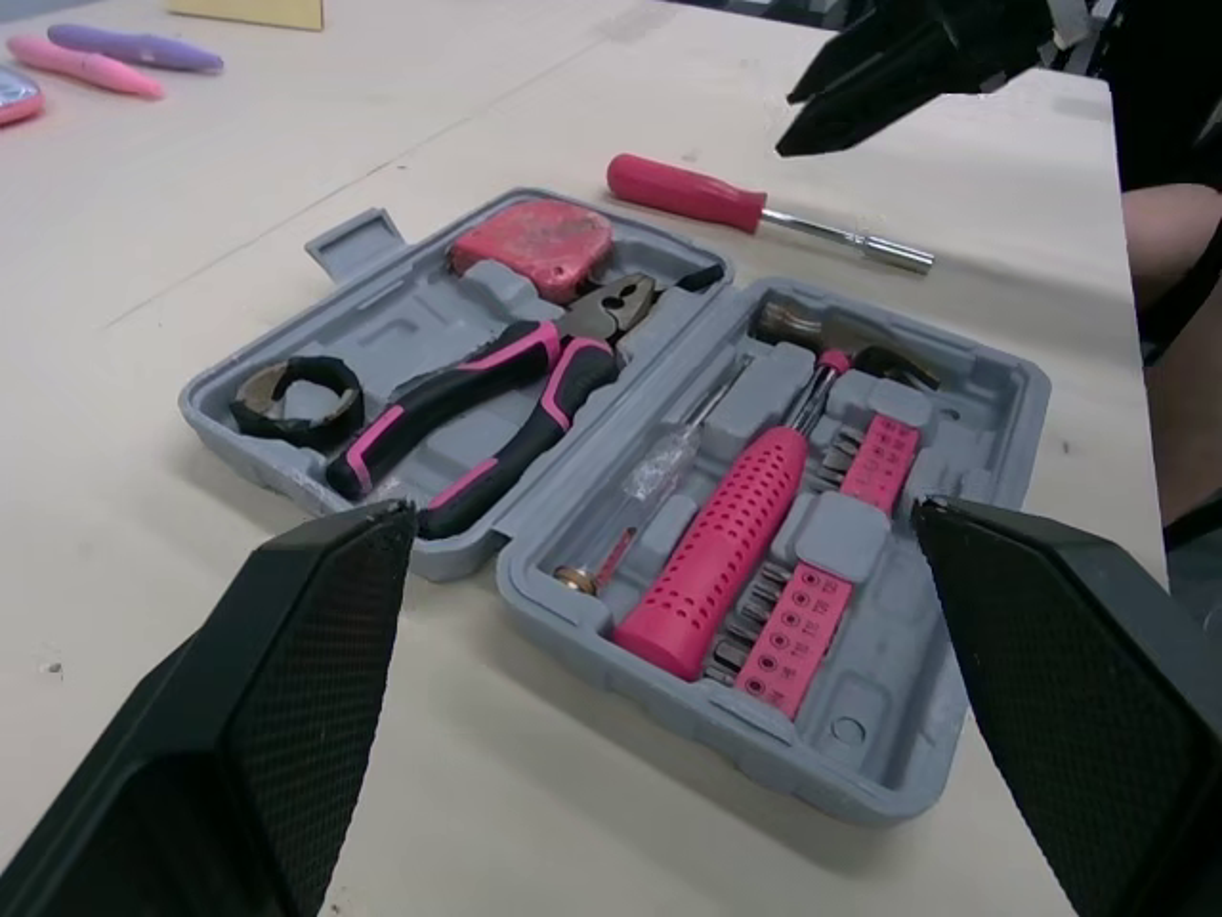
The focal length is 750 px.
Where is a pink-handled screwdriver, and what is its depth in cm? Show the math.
Position in the image: (646, 182)
Edges: (608, 172), (934, 261)
Apparent size = √((934 - 608)² + (261 - 172)²) = 338 px
Physical size ≈ 16.9 cm
Distance from the camera = focal length × physical size / apparent size = 750 × 16.9 / 338 = 37.5 cm
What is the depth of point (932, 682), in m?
0.175
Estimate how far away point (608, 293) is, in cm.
29.4
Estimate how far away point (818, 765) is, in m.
0.155
